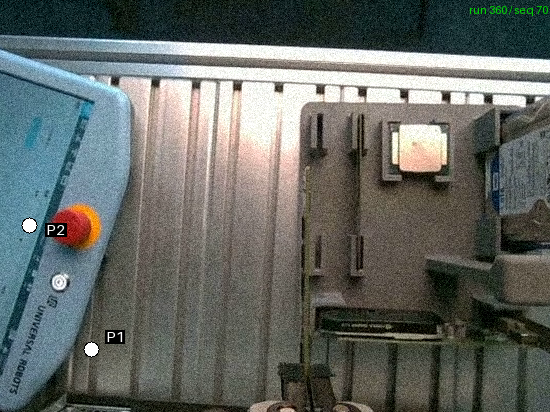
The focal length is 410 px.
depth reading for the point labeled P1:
379 millimetres
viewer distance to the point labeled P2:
359 millimetres
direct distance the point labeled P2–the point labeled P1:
127 millimetres
